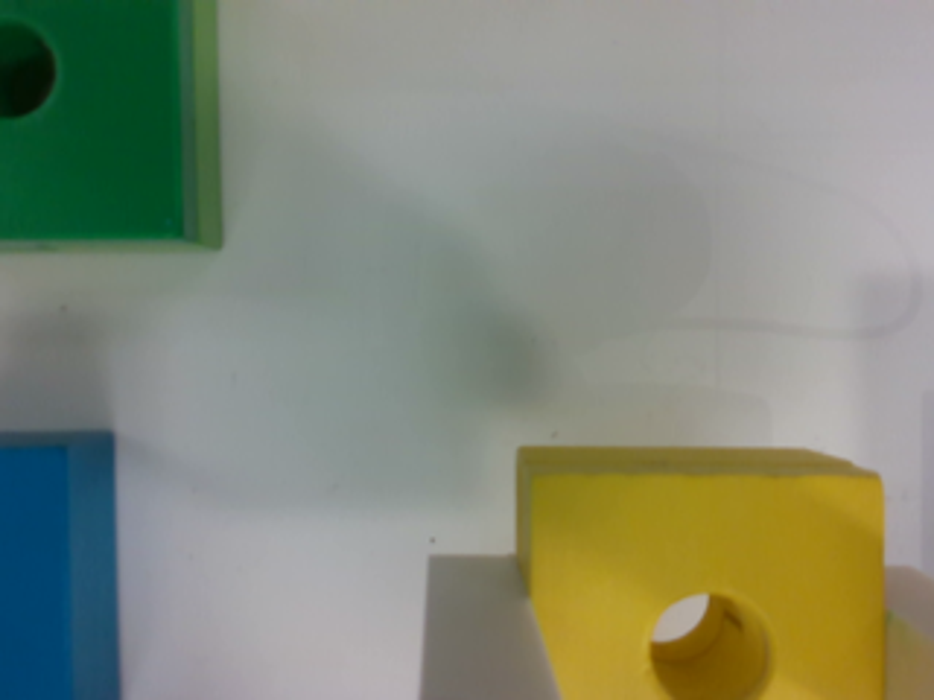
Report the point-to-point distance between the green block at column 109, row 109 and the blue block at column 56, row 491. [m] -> 0.070 m.
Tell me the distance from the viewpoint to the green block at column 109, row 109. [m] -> 0.161 m.
